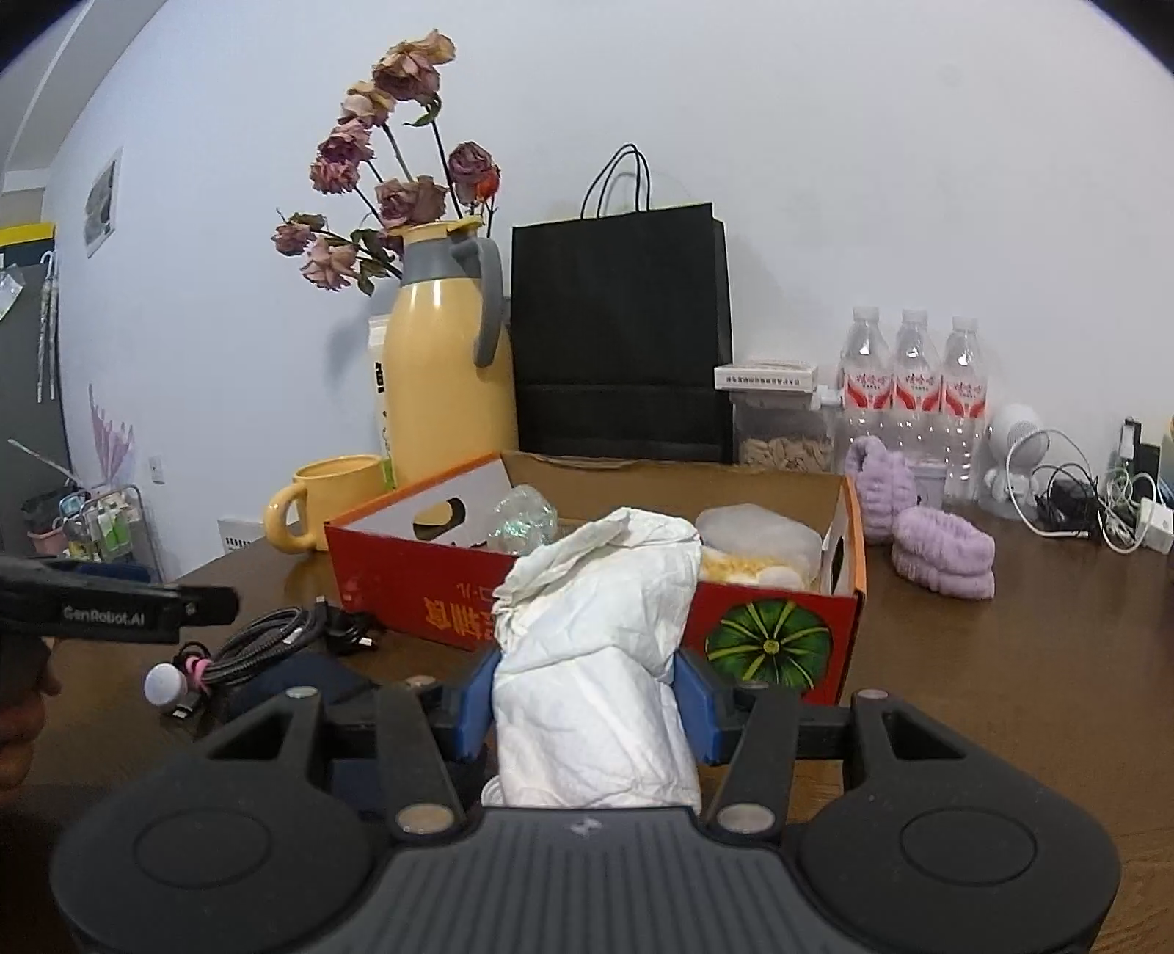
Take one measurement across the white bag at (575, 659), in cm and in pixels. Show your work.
True size: about 3.8 cm
Opposite edges: (502, 659), (671, 660)
Apparent size = sqrt((671 - 502)^2 + (660 - 659)^2) = 169 px
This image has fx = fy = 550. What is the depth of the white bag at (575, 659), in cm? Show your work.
Distance from the camera = focal length * true size / apparent size = 550 * 3.8 / 169 = 12.4 cm
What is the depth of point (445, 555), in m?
0.293
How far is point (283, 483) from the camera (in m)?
1.025
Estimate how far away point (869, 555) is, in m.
0.426
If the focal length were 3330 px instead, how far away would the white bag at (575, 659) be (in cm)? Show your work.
Distance from the camera = focal length * true size / apparent size = 3330 * 3.8 / 169 = 74.9 cm
